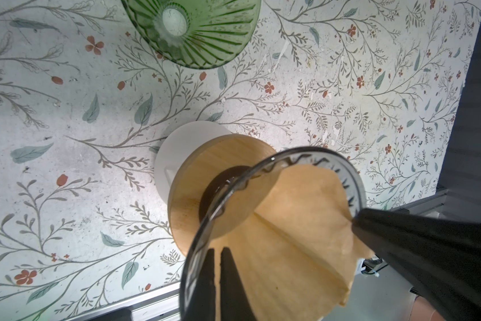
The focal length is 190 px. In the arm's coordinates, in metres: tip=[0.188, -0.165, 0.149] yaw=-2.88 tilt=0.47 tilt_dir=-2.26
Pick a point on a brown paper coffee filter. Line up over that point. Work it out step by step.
Brown paper coffee filter: pixel (294, 245)
Spot straight below the gripper: (191, 216)
Gap right in the image ≈ 0.063 m
Gap up in the image ≈ -0.017 m
Image right, in the arm's axes = (cos(yaw), sin(yaw)) = (cos(-2.88), sin(-2.88)) = (-0.966, -0.259)
Image up, in the arm's axes = (-sin(yaw), cos(yaw)) = (0.259, -0.966)
Move = gap right × image right + gap up × image up = 0.063 × (-0.966, -0.259) + (-0.017) × (0.259, -0.966) = (-0.065, 0.000) m
Goal = tip + move = (0.188, -0.165) + (-0.065, 0.000) = (0.123, -0.165) m
Distance to move = √((-0.065)² + 0.000²) = 0.065 m
Lined up already (within 0.02 m)? 0.065 ≥ 0.02, so no
